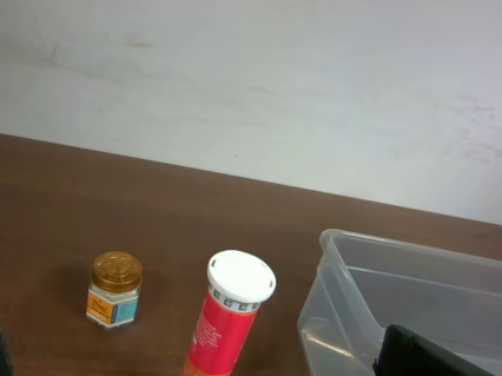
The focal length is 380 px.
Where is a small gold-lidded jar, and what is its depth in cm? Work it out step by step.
Pixel: (117, 265)
Edges: (108, 328), (120, 251)
Apparent size = sqrt((120 - 108)^2 + (328 - 251)^2) = 78 px
Real size ≈ 6.3 cm
Distance from the camera = focal length * real size / apparent size = 380 * 6.3 / 78 = 30.7 cm
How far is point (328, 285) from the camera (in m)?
0.311
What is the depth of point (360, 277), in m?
0.346
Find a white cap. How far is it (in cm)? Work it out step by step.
Pixel: (242, 277)
Edges: (209, 261), (271, 292)
Apparent size = sqrt((271 - 209)^2 + (292 - 261)^2) = 69 px
Real size ≈ 3.3 cm
Distance from the camera = focal length * real size / apparent size = 380 * 3.3 / 69 = 18.2 cm
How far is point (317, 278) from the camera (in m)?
0.331
